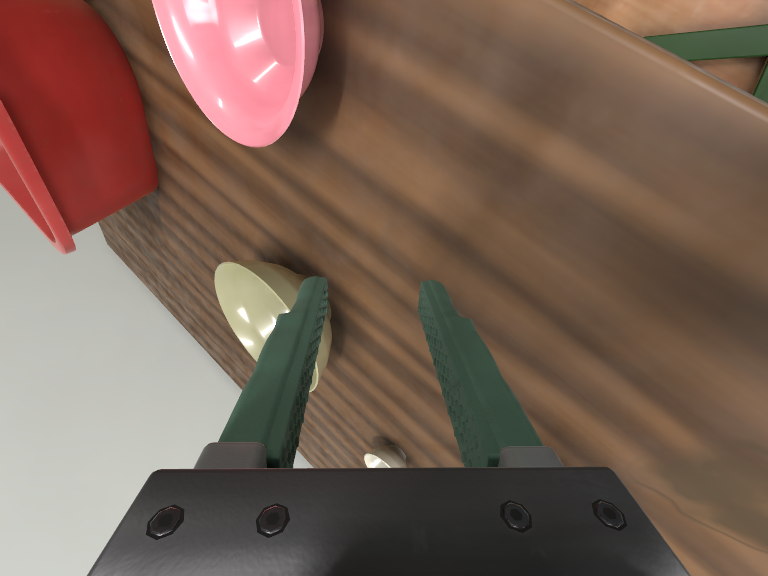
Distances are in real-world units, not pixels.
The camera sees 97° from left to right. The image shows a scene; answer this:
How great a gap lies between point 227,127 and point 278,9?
0.291 ft

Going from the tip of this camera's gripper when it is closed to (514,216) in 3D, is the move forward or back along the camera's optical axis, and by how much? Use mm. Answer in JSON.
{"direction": "forward", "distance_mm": 46}

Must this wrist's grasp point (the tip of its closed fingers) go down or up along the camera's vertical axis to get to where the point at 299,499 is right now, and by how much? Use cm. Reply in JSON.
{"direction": "down", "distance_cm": 3.0}

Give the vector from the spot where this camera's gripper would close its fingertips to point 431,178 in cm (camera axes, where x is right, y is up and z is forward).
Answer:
(3.8, 7.9, 6.9)

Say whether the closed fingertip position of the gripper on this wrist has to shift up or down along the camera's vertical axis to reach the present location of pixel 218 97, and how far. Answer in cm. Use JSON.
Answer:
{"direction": "up", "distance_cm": 14.7}

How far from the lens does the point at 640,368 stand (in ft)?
0.697

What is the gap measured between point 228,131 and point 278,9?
9.1 cm

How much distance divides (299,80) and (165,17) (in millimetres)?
137

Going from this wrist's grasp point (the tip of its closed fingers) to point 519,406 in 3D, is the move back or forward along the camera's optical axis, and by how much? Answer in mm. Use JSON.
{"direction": "back", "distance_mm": 79}

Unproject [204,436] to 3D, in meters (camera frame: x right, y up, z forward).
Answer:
(-0.413, -0.342, 0.784)

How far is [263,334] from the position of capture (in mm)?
447

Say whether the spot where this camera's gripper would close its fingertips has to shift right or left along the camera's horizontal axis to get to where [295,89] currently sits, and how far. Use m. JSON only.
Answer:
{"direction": "left", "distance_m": 0.046}

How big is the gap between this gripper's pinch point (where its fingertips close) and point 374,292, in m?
0.169

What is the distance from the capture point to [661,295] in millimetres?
186

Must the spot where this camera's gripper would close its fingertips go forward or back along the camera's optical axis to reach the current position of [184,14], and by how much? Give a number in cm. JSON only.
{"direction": "forward", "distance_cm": 7.1}

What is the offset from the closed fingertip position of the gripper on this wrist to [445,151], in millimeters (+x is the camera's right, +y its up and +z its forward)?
(45, 92, 53)

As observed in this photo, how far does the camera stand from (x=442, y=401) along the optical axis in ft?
1.168

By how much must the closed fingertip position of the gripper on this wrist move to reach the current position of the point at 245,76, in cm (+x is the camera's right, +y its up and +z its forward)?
(-10.2, 16.7, 9.6)

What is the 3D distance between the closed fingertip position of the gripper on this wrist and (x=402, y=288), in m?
0.143

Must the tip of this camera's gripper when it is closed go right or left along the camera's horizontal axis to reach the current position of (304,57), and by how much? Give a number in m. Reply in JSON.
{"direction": "left", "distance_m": 0.037}
